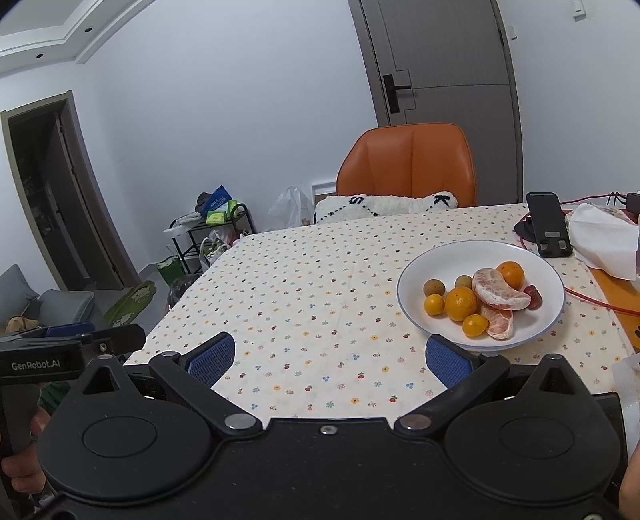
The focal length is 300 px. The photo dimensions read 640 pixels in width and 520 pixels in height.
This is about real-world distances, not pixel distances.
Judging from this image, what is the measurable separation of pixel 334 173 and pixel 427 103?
74.3cm

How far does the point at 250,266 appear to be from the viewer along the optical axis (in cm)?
59.0

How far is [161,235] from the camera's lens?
242.0 cm

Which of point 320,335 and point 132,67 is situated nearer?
point 320,335

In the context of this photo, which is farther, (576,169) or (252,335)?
(576,169)

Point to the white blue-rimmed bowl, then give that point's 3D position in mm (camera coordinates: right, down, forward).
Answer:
(416, 264), at (117, 1, 389)

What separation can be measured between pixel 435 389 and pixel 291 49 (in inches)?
75.06

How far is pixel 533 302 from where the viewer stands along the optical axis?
287 millimetres

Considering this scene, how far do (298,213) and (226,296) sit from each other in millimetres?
1332

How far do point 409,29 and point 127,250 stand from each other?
115.35 inches

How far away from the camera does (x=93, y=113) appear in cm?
184.9

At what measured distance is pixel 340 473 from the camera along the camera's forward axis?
43 millimetres

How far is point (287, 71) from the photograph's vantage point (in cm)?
155.6

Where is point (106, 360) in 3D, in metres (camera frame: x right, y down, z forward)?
(-0.070, 0.030, 0.071)

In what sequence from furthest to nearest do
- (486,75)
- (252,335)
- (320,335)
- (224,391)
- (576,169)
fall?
(486,75)
(576,169)
(252,335)
(320,335)
(224,391)

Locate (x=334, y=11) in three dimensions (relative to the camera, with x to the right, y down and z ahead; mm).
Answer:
(32, -1493, 1299)

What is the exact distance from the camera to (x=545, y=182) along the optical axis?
125.1 cm

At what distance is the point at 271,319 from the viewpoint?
16.52 inches
